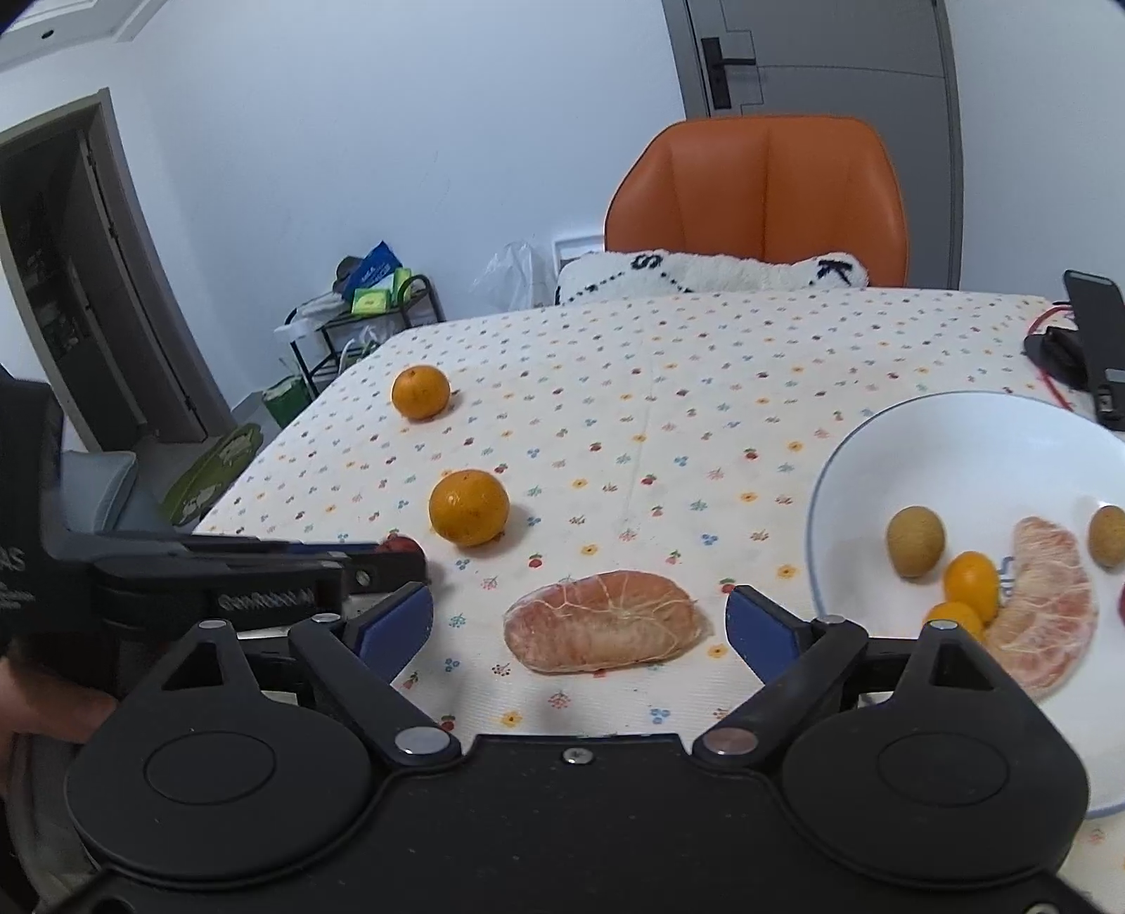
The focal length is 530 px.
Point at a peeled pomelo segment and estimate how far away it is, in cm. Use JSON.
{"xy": [611, 620], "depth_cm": 18.8}
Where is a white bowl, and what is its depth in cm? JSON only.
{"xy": [986, 461], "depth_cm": 19.6}
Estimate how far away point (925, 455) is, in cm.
20.3
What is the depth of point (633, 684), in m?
0.181
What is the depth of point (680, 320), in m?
0.425
